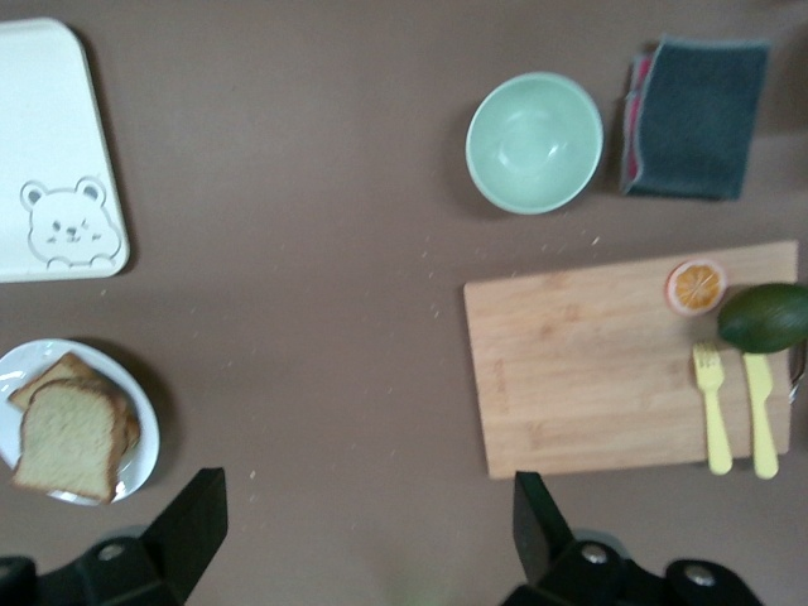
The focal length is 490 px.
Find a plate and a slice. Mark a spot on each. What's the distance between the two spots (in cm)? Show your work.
Plate: at (27, 360), depth ≈ 58.8 cm
Slice: at (73, 422), depth ≈ 56.4 cm
Difference in the image plane ≈ 10.1 cm
Depth difference = 58.8 − 56.4 = 2.4 cm
Straight-line distance = √(difference in the image plane² + depth difference²) = √(10.1² + 2.4²) = 10.4 cm
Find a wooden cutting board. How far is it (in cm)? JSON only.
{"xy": [582, 350], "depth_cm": 52.6}
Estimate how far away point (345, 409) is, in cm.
59.2
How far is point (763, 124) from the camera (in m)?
0.464
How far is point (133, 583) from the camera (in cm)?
9.4
